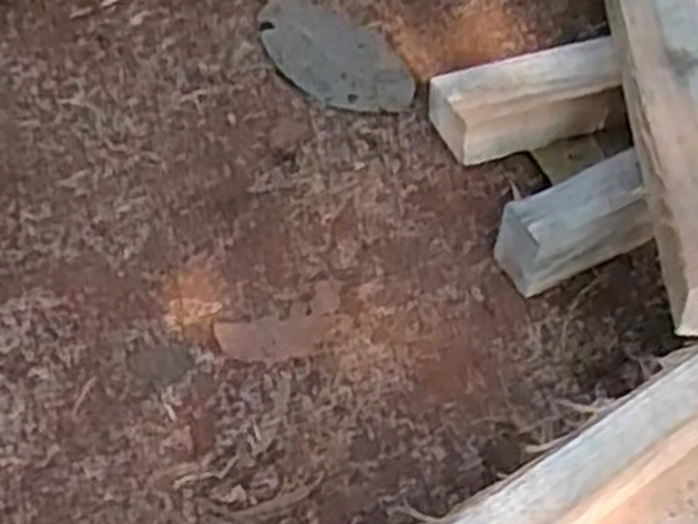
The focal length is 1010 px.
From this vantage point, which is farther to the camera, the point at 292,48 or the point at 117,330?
the point at 292,48

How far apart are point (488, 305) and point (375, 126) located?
17.8 centimetres

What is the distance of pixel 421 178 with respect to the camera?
71.8 centimetres

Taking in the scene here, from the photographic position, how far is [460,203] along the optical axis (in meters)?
0.703

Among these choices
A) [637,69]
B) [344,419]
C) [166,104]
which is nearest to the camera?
[344,419]

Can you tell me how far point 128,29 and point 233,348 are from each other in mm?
316

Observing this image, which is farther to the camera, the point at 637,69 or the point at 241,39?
the point at 241,39

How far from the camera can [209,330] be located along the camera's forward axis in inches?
25.33

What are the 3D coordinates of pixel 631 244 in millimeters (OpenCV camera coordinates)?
(187, -12, 663)

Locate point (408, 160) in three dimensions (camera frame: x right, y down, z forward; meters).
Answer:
(0.043, -0.073, 0.729)

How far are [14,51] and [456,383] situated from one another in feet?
1.451

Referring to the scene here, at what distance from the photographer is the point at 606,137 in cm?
74.2

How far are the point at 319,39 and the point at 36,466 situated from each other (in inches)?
15.65

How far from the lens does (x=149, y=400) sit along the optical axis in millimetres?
615

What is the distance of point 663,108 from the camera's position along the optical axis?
627mm

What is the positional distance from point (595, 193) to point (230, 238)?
24.1 cm

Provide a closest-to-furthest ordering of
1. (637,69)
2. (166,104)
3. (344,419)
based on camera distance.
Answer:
1. (344,419)
2. (637,69)
3. (166,104)

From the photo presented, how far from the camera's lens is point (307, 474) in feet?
1.895

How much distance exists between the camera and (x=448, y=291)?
0.657 metres

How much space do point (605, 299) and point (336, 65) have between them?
11.09 inches

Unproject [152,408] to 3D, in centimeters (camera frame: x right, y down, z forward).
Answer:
(-11.8, 8.8, 61.1)

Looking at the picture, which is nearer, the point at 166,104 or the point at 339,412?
the point at 339,412

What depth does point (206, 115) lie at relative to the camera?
0.760 m
